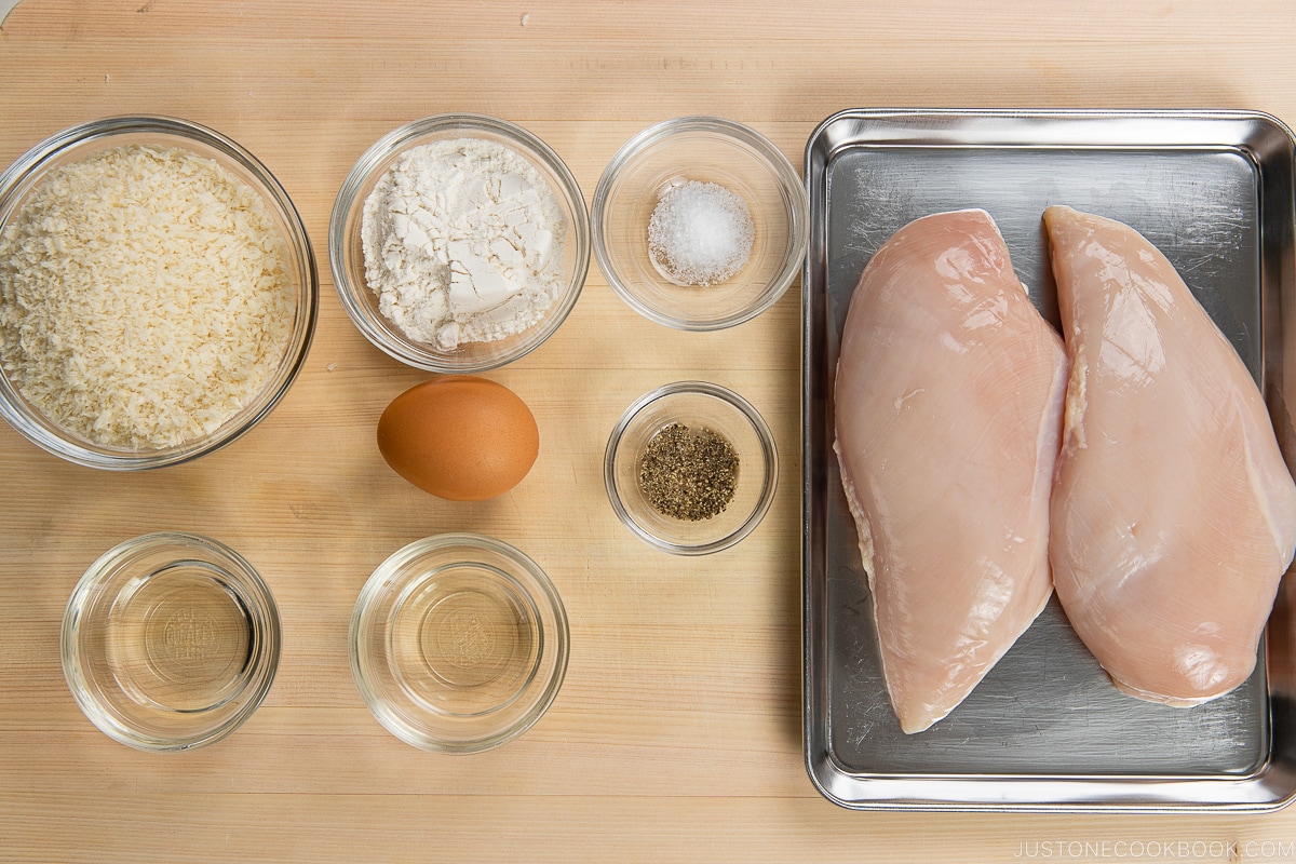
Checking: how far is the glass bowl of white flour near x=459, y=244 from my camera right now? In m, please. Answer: 0.319 m.
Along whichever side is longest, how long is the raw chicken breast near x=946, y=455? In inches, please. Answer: 6.9 in.
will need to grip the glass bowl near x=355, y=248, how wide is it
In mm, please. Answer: 94 mm.
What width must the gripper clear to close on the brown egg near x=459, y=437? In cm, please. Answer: 4.3 cm.
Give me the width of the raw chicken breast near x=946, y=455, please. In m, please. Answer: 0.077 m.
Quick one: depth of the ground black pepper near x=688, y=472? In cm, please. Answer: 35.5 cm.
